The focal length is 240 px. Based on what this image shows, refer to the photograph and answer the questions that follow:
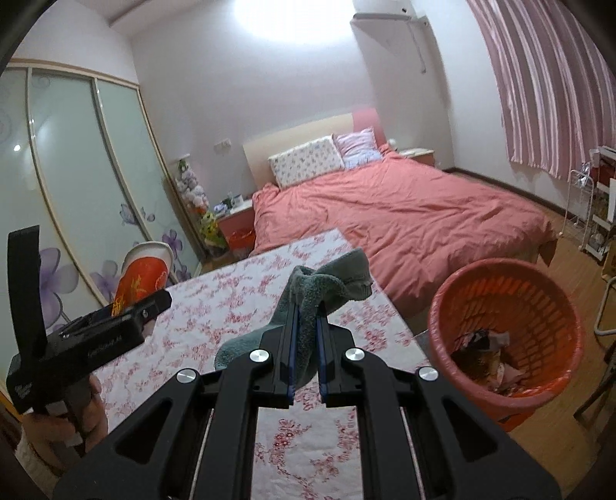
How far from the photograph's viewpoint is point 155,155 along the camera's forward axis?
1904 mm

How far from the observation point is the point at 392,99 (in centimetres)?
216.8

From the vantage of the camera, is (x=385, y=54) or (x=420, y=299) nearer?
(x=420, y=299)

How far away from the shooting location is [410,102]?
2199 mm

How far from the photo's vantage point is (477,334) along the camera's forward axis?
36.9cm

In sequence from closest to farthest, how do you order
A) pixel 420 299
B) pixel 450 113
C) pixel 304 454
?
pixel 304 454 → pixel 420 299 → pixel 450 113

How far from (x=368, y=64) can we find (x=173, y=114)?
7.023 feet

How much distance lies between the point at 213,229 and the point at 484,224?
227.3 cm

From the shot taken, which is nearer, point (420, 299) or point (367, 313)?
point (367, 313)

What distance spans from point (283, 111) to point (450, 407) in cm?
251.8

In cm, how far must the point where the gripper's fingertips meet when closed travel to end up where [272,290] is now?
31.8

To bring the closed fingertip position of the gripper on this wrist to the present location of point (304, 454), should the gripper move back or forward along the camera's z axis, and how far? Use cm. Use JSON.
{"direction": "forward", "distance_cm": 4.8}

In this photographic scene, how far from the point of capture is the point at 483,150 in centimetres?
201.2

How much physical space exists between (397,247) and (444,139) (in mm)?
2564

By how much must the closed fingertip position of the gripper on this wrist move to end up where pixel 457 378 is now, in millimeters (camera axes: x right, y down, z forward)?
(165, 105, 68)

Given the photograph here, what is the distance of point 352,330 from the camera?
30.7 centimetres

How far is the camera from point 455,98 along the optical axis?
79.96 inches

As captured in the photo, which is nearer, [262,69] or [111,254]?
[111,254]

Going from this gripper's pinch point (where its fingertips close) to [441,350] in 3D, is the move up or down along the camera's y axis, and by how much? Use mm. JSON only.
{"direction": "down", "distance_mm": 85}

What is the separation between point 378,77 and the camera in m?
2.04

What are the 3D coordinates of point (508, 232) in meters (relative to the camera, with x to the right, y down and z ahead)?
(0.801, -0.076, 0.699)

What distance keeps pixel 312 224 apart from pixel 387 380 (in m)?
1.20

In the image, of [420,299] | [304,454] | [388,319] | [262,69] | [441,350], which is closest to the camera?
[304,454]

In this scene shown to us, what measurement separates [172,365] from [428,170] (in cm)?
185.5

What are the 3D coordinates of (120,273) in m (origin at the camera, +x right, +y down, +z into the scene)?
(-1.178, 0.140, 1.150)

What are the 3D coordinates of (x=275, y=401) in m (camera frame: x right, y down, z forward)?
(-0.010, 0.048, 0.065)

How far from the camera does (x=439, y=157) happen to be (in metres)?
2.54
